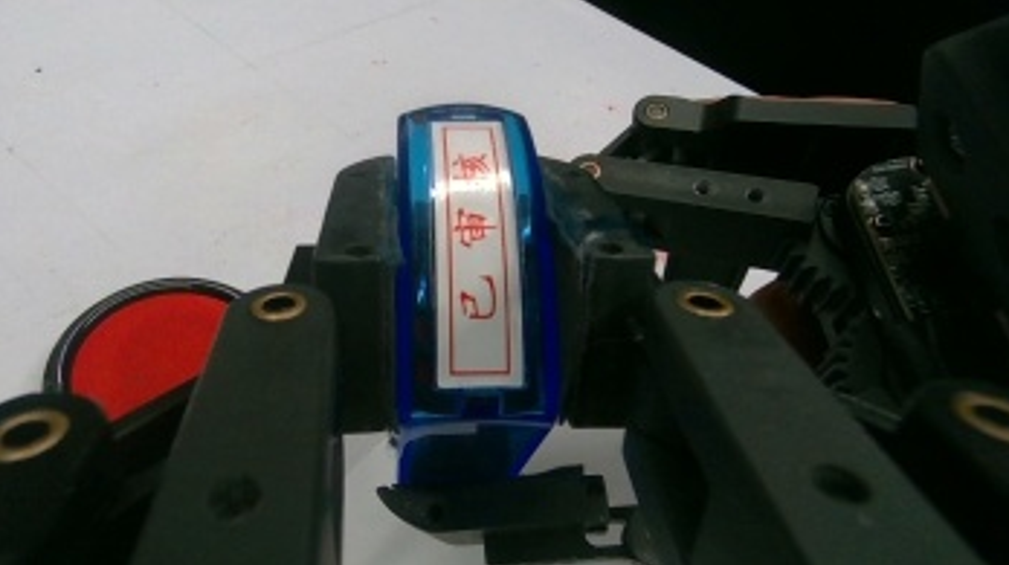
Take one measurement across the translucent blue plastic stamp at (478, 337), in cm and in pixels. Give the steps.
Actual size ≈ 6.4 cm
Opposite edges: (478, 108), (478, 479)
Apparent size = 479 - 108 = 371 px
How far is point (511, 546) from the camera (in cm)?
11.1
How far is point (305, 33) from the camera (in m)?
0.355
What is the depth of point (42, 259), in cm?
21.5
